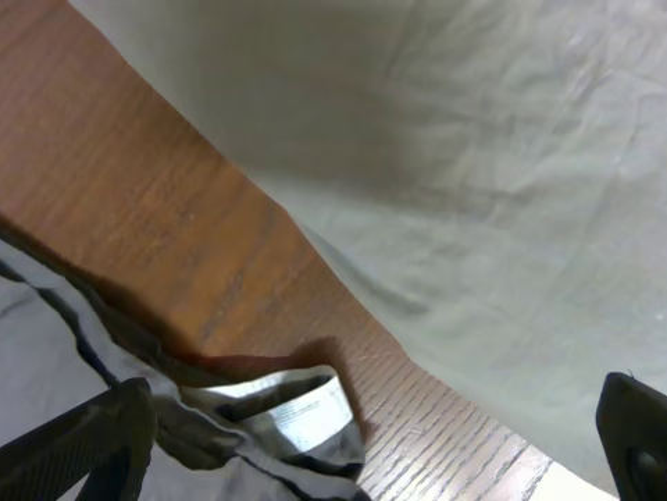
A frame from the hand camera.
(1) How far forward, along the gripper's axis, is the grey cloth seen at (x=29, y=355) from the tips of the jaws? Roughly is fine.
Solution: About 5 in.
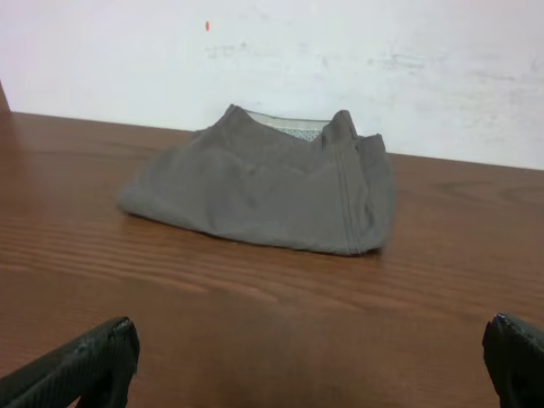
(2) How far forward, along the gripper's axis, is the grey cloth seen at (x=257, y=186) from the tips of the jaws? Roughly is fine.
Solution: About 13 in.
